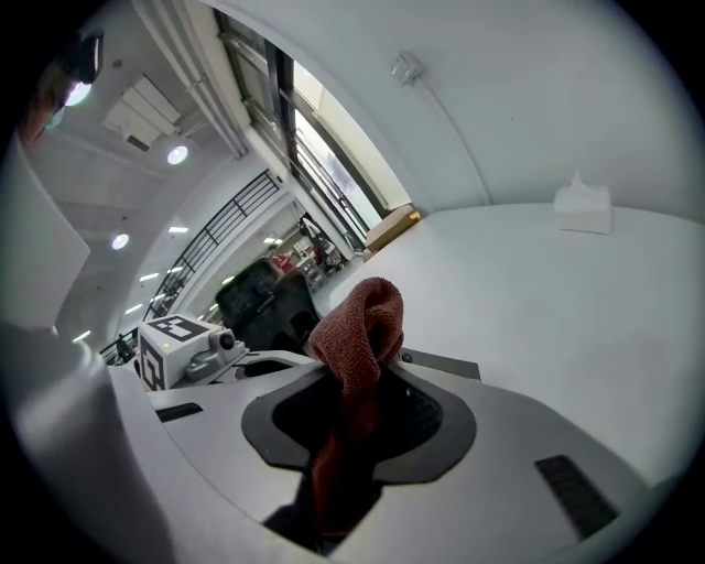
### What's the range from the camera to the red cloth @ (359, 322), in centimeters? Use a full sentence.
The red cloth @ (359, 322) sits 7.8 centimeters from the camera.

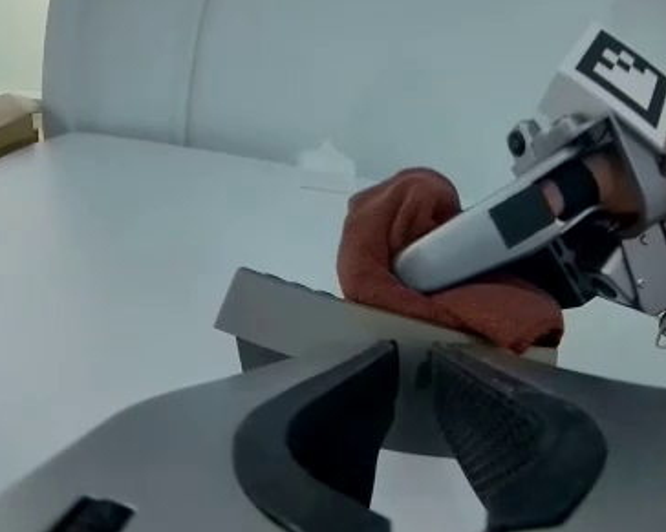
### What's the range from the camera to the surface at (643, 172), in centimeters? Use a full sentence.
The surface at (643, 172) sits 6.4 centimeters from the camera.

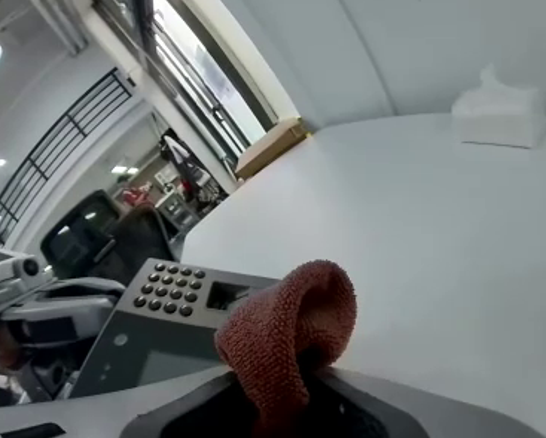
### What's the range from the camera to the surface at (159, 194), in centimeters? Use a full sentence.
The surface at (159, 194) sits 376.9 centimeters from the camera.

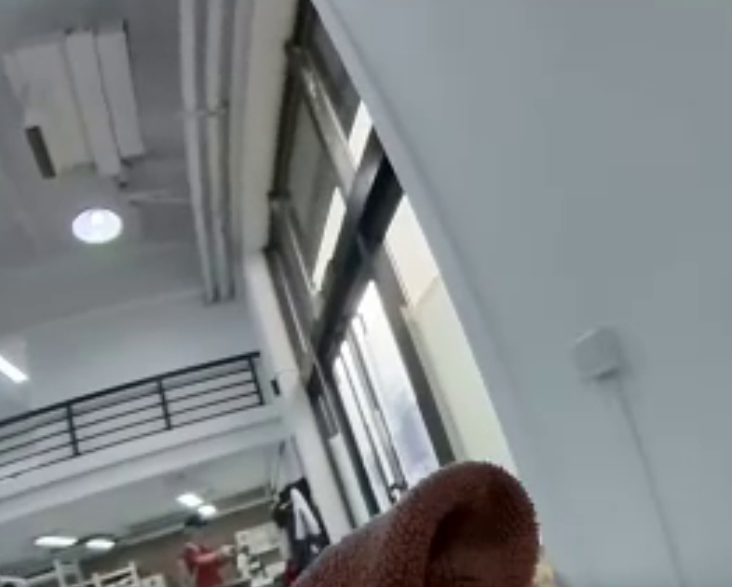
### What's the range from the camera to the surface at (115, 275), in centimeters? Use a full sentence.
The surface at (115, 275) sits 543.3 centimeters from the camera.

